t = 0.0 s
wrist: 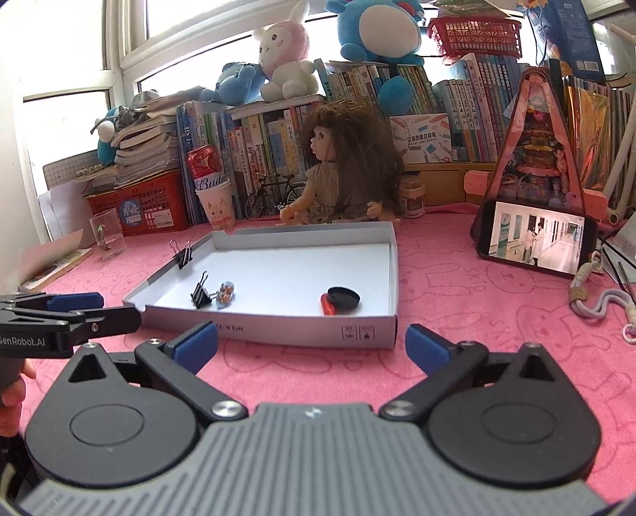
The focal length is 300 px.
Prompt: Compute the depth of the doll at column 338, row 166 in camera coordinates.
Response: Looks like 47.7 cm.

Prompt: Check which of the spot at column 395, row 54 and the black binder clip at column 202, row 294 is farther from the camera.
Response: That's the spot at column 395, row 54.

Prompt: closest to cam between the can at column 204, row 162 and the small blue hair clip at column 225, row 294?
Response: The small blue hair clip is the nearer one.

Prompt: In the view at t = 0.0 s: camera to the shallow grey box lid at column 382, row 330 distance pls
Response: The shallow grey box lid at column 382, row 330 sits about 22.3 cm away.

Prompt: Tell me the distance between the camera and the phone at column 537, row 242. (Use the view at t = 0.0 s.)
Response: 29.0 cm or so.

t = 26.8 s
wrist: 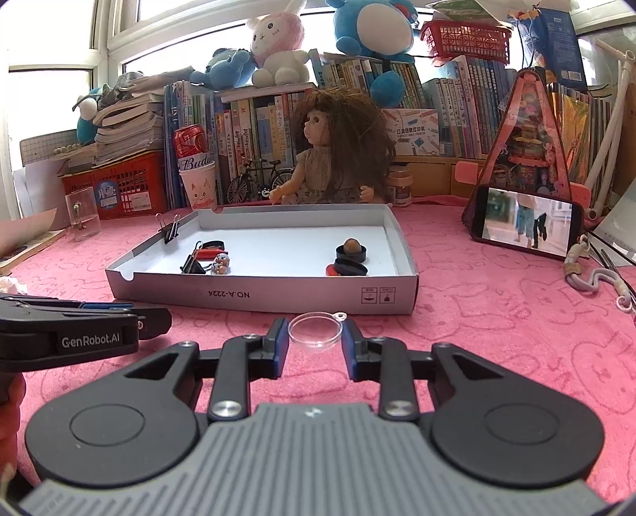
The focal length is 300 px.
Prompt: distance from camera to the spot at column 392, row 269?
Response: 30.1 cm from the camera.

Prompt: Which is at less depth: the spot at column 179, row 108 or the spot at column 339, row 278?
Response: The spot at column 339, row 278 is nearer the lens.

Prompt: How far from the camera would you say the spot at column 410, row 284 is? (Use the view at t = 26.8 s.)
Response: It's roughly 21.5 cm from the lens.

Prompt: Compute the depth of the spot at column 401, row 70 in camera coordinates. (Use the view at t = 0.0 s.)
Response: The spot at column 401, row 70 sits about 49.9 cm away.

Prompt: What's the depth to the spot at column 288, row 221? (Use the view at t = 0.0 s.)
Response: Roughly 51.0 cm.

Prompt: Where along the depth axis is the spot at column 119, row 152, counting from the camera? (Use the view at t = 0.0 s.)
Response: The camera is 62.2 cm from the spot at column 119, row 152.

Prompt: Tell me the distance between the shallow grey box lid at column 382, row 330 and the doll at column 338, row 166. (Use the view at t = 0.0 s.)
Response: 32.6 cm

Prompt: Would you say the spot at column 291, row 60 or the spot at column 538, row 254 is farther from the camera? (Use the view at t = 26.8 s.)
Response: The spot at column 291, row 60 sits farther back.

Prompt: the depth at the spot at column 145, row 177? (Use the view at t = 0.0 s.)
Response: It's 62.3 cm away.

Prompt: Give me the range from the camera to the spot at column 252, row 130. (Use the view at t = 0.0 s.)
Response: I'd say 60.4 cm.

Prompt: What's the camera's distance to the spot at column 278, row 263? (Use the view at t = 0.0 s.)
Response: The spot at column 278, row 263 sits about 41.4 cm away.

